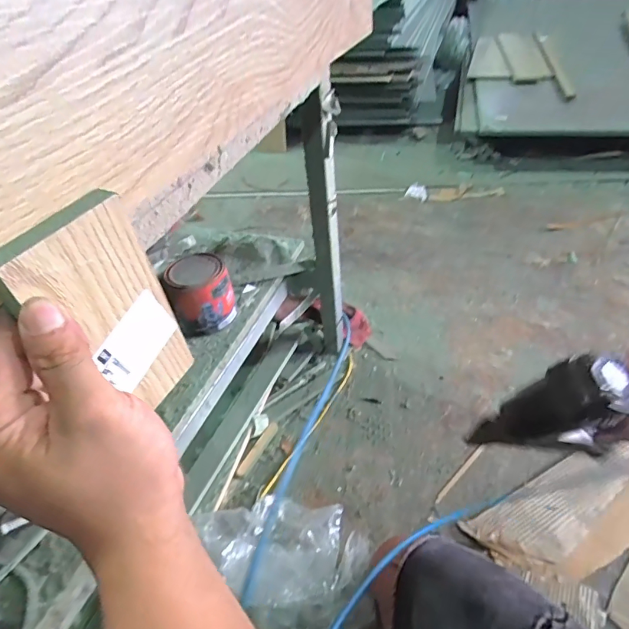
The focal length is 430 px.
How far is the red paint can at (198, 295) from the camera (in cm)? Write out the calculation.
Edges: (186, 255), (218, 331)
True size ≈ 15.4 cm
Size in pixels = √((218 - 186)² + (331 - 255)²) = 82 px
Distance = focal length × true size / size in pixels = 430 × 15.4 / 82 = 80.8 cm
